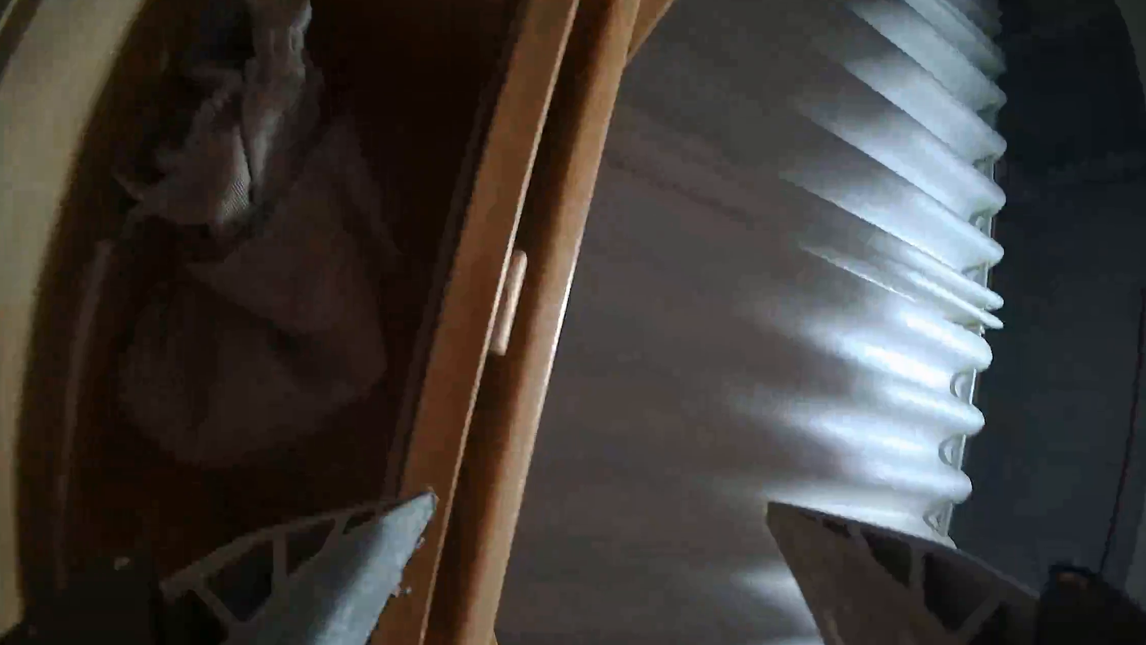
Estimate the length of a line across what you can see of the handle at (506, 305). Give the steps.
Actual span ≈ 4.2 cm
Opposite edges: (494, 355), (521, 251)
Span in pixels = √((521 − 494)² + (355 − 251)²) = 107 px
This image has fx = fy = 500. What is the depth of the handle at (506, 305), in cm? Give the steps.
Depth = focal length × actual span / span in pixels = 500 × 4.2 / 107 = 19.6 cm
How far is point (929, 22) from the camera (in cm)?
147.6
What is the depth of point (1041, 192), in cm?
163.5
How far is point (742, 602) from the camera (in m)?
1.265
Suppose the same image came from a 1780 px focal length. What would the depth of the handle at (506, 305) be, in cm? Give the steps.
Depth = focal length × actual span / span in pixels = 1780 × 4.2 / 107 = 69.9 cm
